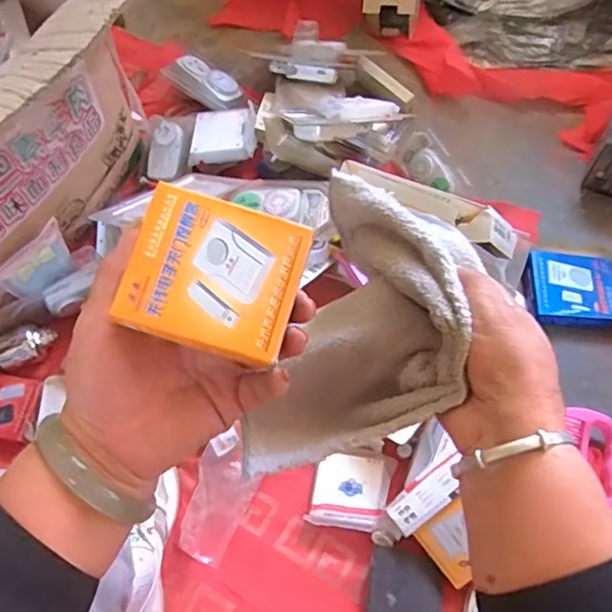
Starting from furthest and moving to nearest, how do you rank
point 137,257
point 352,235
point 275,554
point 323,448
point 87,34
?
1. point 275,554
2. point 87,34
3. point 352,235
4. point 323,448
5. point 137,257

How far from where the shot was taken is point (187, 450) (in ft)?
1.019

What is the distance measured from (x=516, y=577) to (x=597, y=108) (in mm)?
1096

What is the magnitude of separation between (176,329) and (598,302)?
80.7 cm

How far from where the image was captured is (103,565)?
0.999 feet

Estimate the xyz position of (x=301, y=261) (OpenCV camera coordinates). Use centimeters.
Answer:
(-0.2, -2.2, 29.0)

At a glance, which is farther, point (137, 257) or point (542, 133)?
point (542, 133)

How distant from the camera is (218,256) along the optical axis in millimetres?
285

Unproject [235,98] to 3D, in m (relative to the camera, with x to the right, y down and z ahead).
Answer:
(-0.129, -0.380, 1.084)

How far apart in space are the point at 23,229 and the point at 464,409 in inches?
26.90

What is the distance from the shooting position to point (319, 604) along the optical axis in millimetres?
737

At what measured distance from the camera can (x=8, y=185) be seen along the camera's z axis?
736 mm

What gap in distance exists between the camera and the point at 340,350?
1.218ft

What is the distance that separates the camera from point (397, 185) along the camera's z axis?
822 millimetres

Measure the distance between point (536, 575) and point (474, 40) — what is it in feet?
3.722

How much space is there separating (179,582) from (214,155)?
2.095 feet

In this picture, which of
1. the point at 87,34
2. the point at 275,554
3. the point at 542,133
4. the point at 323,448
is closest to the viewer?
the point at 323,448

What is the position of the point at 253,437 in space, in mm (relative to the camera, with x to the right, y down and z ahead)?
(-35, 88, 396)

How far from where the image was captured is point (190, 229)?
28.5 centimetres

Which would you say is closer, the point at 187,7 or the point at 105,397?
the point at 105,397

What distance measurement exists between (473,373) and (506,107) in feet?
3.087

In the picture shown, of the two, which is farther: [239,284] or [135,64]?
[135,64]

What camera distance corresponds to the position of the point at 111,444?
295mm
